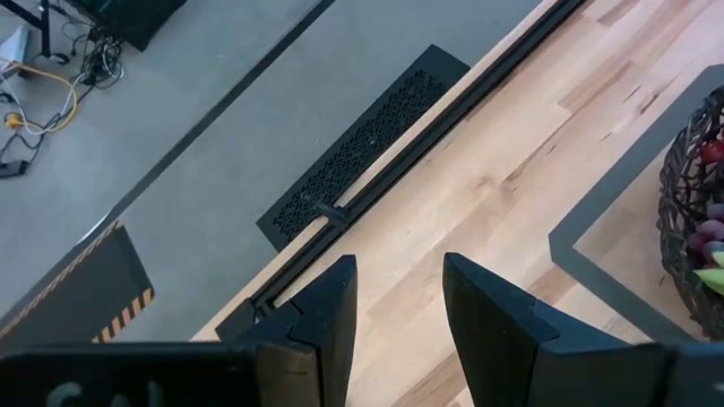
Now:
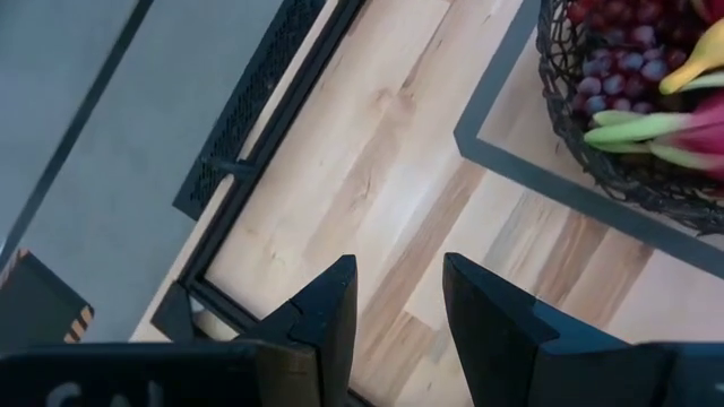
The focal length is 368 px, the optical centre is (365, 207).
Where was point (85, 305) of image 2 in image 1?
[149, 287]
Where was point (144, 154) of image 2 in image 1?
[240, 169]
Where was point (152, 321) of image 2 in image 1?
[215, 329]
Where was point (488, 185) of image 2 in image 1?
[575, 298]
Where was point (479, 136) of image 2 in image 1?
[575, 246]
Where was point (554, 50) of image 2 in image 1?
[679, 184]
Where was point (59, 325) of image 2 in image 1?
[122, 299]
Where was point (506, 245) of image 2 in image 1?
hidden
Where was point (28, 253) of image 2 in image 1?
[122, 227]
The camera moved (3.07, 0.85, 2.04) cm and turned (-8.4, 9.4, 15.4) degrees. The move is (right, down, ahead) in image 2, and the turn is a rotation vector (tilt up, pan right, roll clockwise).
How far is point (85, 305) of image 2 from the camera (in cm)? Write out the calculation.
Match in image 1: (149, 287)
Lens distortion: small
Corrected for the turn = (149, 287) rotated by (8.4, -9.4, -15.4) degrees = (94, 305)
Shift in x = 94 - 85 = 9 px, too small to triangulate
Estimated depth ≈ 152.4 cm
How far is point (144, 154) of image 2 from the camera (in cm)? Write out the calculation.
Match in image 1: (240, 169)
Lens distortion: small
Corrected for the turn = (240, 169) rotated by (8.4, -9.4, -15.4) degrees = (151, 156)
Shift in x = 151 - 144 = 7 px, too small to triangulate
Estimated depth ≈ 154.6 cm
